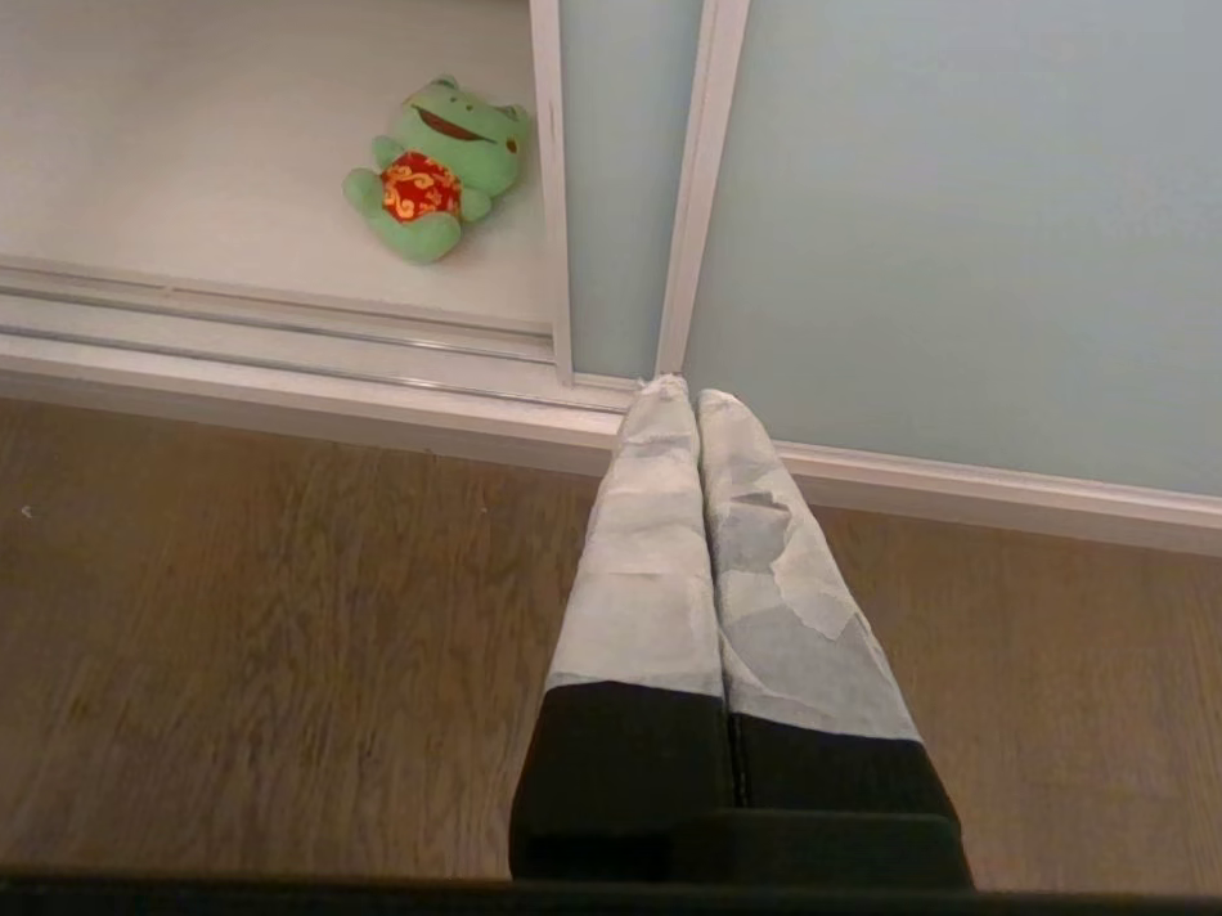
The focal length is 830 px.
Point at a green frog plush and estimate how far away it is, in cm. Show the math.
Location: (450, 148)
Edge pixels: (378, 235), (491, 105)
Span in the image = sqrt((491 - 378)^2 + (235 - 105)^2) = 172 px
Actual span ≈ 15.8 cm
Depth = focal length * actual span / span in the image = 830 * 15.8 / 172 = 76.2 cm
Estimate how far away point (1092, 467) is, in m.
0.66
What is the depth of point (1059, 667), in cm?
70.9
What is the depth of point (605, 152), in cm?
48.9
